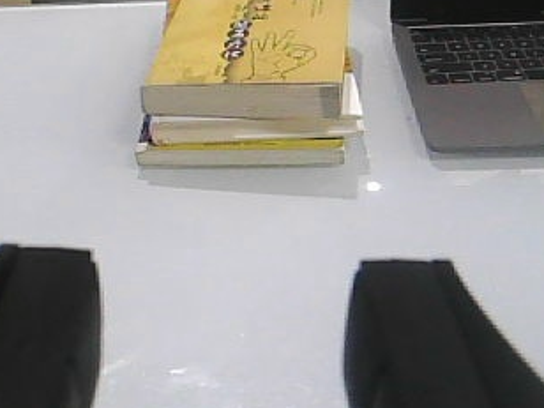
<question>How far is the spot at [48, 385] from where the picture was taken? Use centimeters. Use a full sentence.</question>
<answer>In this image, the depth of the spot at [48, 385] is roughly 8.9 cm.</answer>
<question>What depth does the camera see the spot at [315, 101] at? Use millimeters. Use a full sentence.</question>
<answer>In this image, the depth of the spot at [315, 101] is roughly 606 mm.</answer>
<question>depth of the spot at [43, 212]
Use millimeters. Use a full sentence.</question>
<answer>The spot at [43, 212] has a depth from the camera of 600 mm.</answer>
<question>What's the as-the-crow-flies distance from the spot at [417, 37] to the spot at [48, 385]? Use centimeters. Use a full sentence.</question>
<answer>The 3D distance between the spot at [417, 37] and the spot at [48, 385] comes to 72.1 cm.</answer>
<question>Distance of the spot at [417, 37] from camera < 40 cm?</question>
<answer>No.</answer>
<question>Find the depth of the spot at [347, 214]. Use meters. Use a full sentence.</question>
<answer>Measured from the camera, the spot at [347, 214] is 0.592 m away.</answer>
